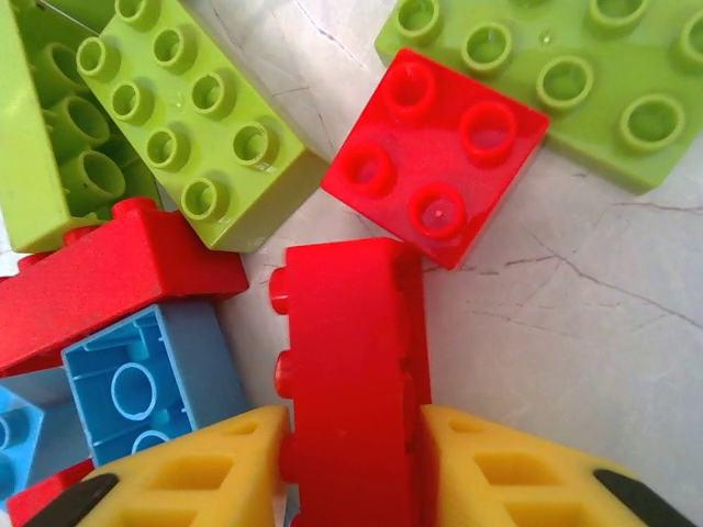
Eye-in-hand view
**Which of these is closer to the viewer: point x=455, y=301 or the red studded plastic brick at x=352, y=363? Tell me briefly.**
The red studded plastic brick at x=352, y=363 is closest.

**Which of these is closer to the viewer: the red square brick at x=438, y=154 or point x=254, y=254? Tell me briefly.**
The red square brick at x=438, y=154 is closest.

**Which of these is closer to the viewer: point x=651, y=380 or point x=103, y=40? Tell me briefly.**
Point x=651, y=380 is closest.

**What's the depth to point x=169, y=385? Roughly is fine. Tell me briefly.**
That's 4 in.

**Estimate the camera's range to point x=238, y=98. Roughly is fine. Tell me briefly.**
Roughly 4 in from the viewpoint.

**What depth would a depth sensor at the camera report for point x=582, y=349? Roughly is fine. Tell me briefly.**
Estimated at 3 in.

